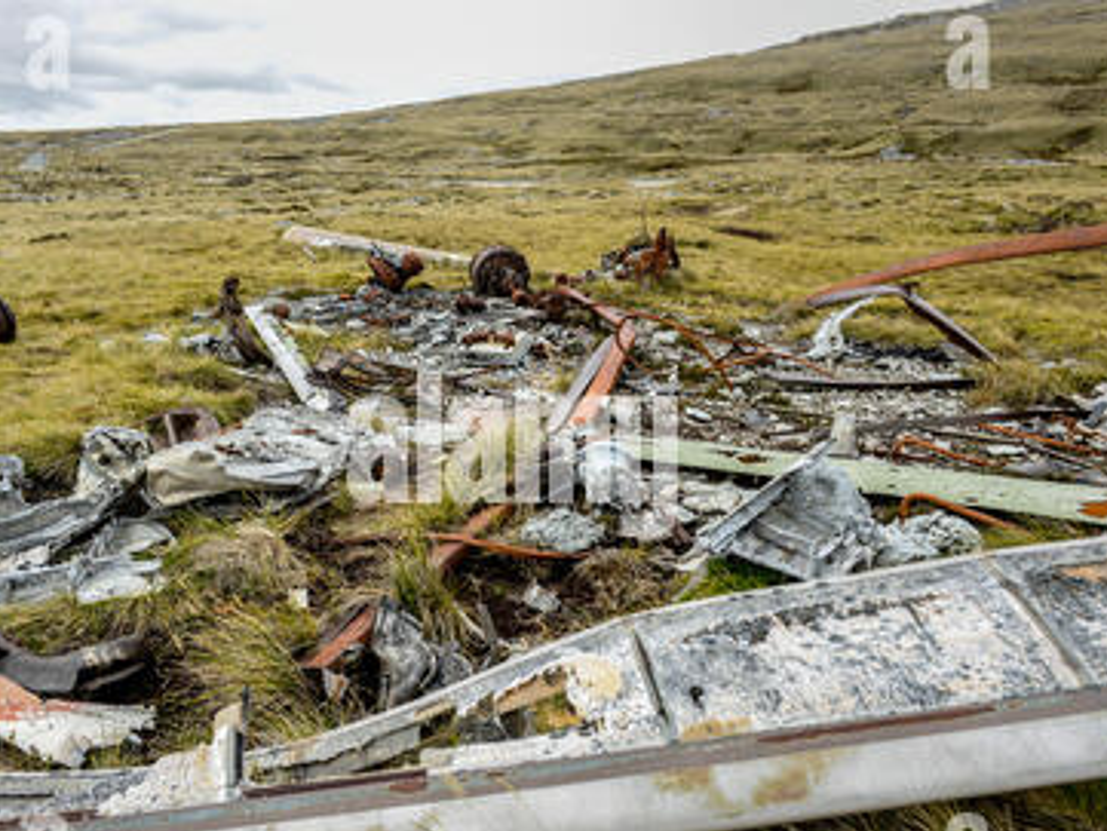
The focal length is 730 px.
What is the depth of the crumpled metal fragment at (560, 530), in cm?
331.8
